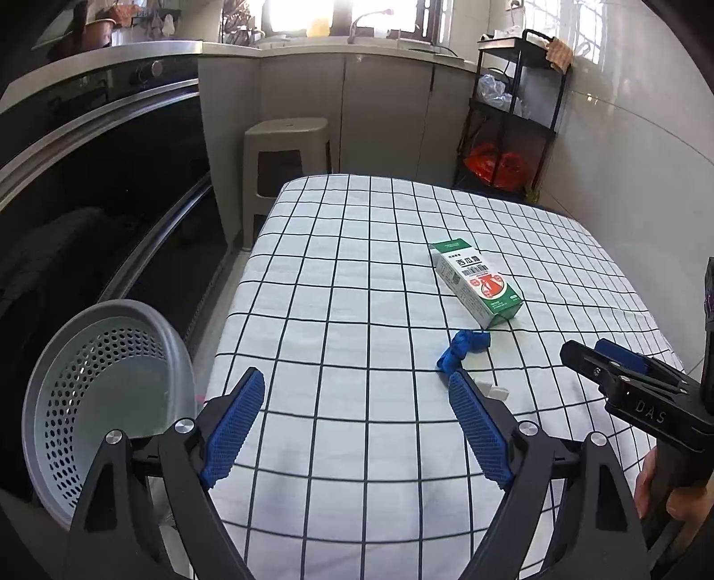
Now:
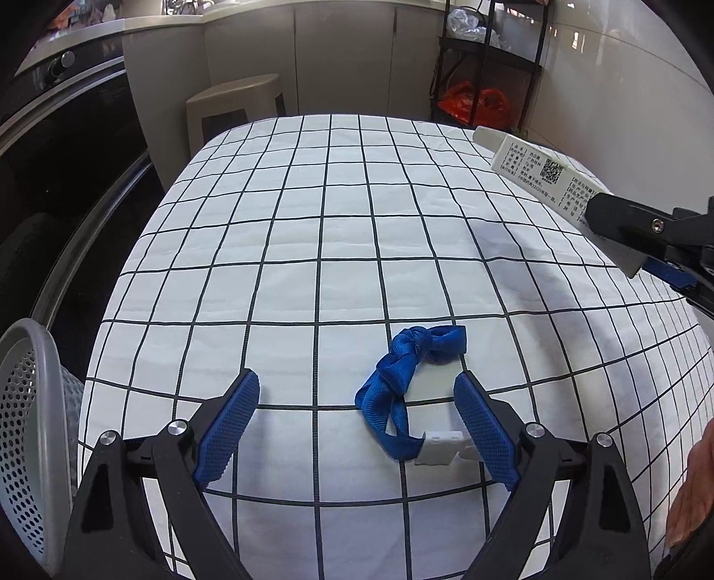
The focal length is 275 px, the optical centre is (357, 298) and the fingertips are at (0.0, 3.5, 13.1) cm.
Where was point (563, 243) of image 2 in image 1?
[554, 290]
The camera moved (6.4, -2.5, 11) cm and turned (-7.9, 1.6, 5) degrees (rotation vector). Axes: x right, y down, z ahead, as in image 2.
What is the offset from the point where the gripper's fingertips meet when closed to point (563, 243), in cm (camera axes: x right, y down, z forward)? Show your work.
In image 1: (554, 290)
Lens distortion: too large to triangulate
Depth by eye ≈ 20.1 cm
Right of the camera ≈ 19.5 cm
Down from the camera ≈ -5.2 cm
Offset = (right, down, depth) - fingertips = (19.5, -5.2, 20.1) - (0.0, 3.5, 13.1) = (19.5, -8.7, 7.0) cm
If I closed now, would that point be between the fingertips? no
